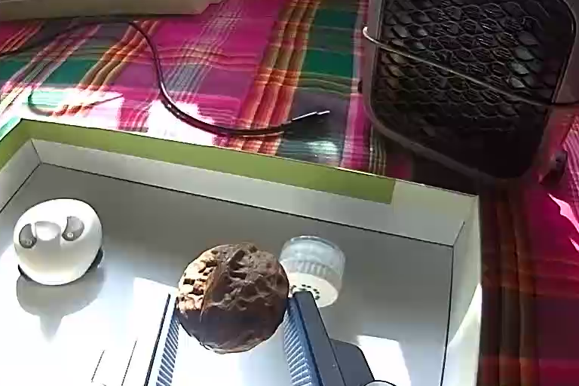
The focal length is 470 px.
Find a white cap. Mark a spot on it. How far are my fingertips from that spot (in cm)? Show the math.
Where the fingertips would meet: at (229, 317), depth ≈ 12.9 cm
White cap: at (314, 268), depth ≈ 17.0 cm
Forward = object depth - fingertip depth = 17.0 - 12.9 = 4.1 cm
Right of the fingertips ≈ 3.2 cm
Down from the fingertips ≈ -0.7 cm
Total distance = √(forward² + right² + down²) = √(4.1² + 3.2² + (-0.7)²) = 5.2 cm
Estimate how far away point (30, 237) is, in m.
0.20
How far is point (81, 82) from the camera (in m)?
0.33
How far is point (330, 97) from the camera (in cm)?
28.8
